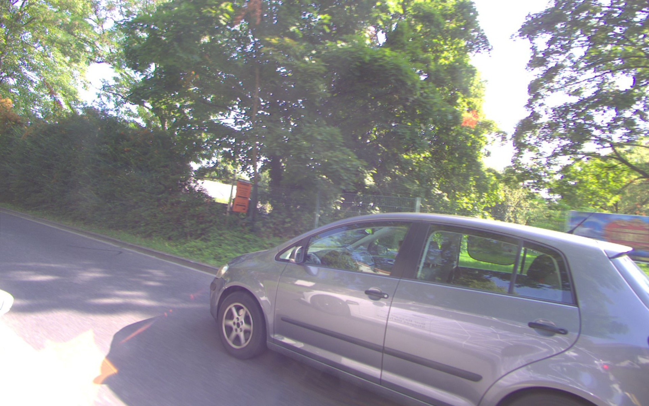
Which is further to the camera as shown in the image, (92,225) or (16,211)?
(16,211)

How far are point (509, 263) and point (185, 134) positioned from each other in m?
8.78

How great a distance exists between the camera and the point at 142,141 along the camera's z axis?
33.7ft

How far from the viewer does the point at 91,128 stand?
12.1 metres

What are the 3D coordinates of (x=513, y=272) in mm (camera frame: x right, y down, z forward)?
(1888, 588, 3352)

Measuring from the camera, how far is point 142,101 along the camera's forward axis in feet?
29.0

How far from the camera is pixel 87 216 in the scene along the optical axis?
11.2 meters

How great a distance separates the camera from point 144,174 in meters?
9.80

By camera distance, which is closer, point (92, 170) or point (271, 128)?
point (271, 128)

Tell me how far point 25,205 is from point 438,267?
673 inches

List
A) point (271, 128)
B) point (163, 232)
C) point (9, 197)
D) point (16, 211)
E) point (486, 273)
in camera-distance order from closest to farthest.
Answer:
point (486, 273), point (271, 128), point (163, 232), point (16, 211), point (9, 197)

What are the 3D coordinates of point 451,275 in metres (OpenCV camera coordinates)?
(0.87, 0.42, 2.33)

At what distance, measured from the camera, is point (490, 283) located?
10.7 feet

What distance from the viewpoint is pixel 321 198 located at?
29.2 feet

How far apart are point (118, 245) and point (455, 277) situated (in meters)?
9.21

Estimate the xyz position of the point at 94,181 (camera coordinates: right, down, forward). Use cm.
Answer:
(-772, -99, 1113)

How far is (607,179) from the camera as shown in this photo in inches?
609

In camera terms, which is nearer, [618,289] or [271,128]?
[618,289]

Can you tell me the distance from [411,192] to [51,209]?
1323 centimetres

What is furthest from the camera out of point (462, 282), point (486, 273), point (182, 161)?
point (182, 161)

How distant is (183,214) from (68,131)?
6229 mm

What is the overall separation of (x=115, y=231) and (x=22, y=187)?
6.82 metres

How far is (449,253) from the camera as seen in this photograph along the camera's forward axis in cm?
240
